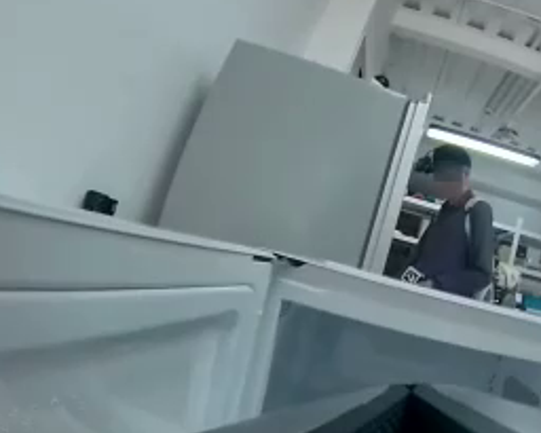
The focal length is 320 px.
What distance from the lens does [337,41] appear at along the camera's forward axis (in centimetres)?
138.9

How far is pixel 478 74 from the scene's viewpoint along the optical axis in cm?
208.8

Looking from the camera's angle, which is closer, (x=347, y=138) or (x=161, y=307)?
(x=161, y=307)

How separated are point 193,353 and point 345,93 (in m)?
0.696

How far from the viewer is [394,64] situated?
99.91 inches

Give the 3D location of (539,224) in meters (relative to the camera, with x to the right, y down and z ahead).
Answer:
(2.731, 0.055, 2.494)

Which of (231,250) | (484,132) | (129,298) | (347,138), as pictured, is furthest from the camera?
(484,132)

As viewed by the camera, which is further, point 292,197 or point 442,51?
point 442,51

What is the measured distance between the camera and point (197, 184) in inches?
29.52

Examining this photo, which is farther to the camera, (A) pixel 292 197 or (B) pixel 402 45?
(B) pixel 402 45

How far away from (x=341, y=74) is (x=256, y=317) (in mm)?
686

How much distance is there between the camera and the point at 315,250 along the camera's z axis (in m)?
0.703

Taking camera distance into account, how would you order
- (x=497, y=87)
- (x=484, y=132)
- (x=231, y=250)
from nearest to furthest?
(x=231, y=250)
(x=497, y=87)
(x=484, y=132)

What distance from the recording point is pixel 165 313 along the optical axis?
137 millimetres

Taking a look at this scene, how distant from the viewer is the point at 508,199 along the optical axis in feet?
8.809

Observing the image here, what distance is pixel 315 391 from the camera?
0.439 metres

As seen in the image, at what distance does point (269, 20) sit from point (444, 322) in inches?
45.97

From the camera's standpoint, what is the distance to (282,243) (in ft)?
2.349

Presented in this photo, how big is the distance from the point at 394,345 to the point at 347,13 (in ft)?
5.076

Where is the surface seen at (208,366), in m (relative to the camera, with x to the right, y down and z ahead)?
(-0.042, 0.087, 0.192)

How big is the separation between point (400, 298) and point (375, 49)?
1921 millimetres

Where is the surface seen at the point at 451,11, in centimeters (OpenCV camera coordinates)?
(106.5, -143.1, 171.1)

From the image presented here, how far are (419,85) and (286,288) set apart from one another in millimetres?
3016
